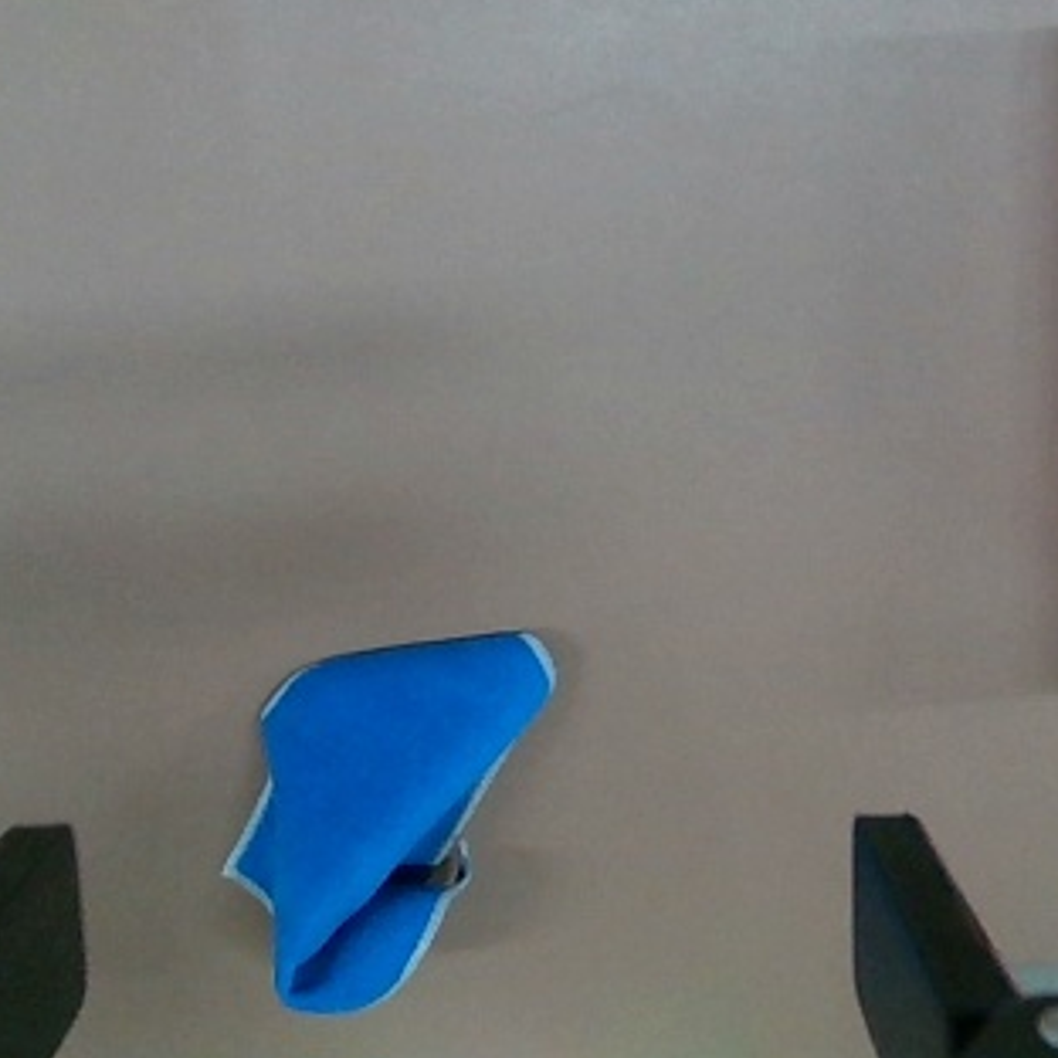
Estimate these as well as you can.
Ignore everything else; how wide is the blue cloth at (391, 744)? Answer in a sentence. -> For the blue cloth at (391, 744), the width is 11.0 centimeters.
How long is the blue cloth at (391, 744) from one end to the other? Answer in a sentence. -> The estimated length of the blue cloth at (391, 744) is 17.1 centimeters.
